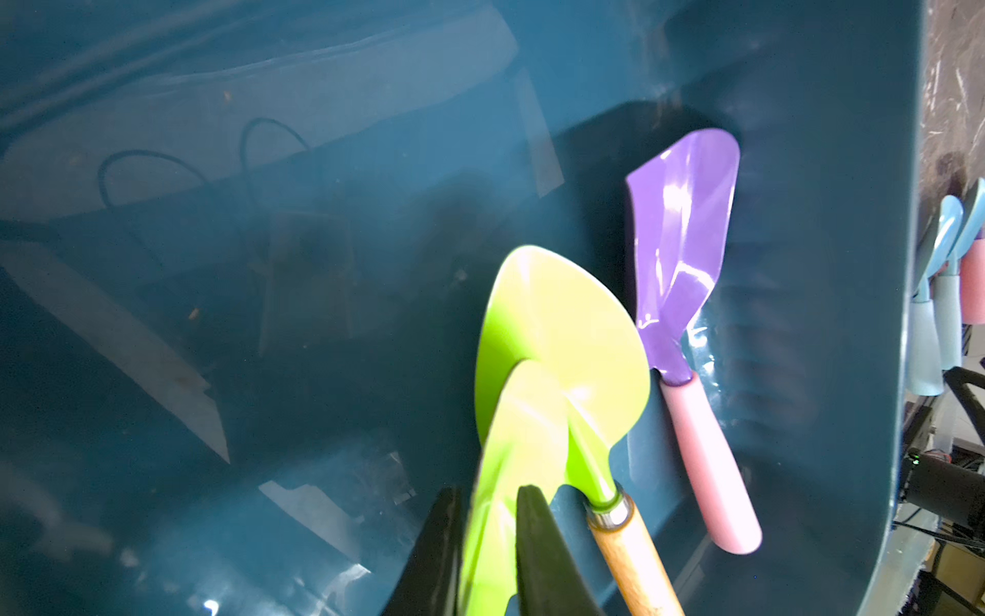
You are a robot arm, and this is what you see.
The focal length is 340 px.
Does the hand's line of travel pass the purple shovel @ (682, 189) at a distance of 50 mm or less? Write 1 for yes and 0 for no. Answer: 0
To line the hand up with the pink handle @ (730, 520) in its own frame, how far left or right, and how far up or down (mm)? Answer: The gripper should go 124 mm right and 83 mm down.
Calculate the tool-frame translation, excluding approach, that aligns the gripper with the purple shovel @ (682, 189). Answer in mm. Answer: Shift 74 mm right and 67 mm up.
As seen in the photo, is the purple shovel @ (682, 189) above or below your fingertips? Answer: In the photo, the purple shovel @ (682, 189) is above the fingertips.
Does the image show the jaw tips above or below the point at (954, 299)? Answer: In the image, the jaw tips are below the point at (954, 299).
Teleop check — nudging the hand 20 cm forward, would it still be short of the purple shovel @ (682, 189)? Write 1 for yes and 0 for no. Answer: 0
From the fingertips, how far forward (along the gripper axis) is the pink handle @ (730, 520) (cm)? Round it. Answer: Approx. 5 cm.
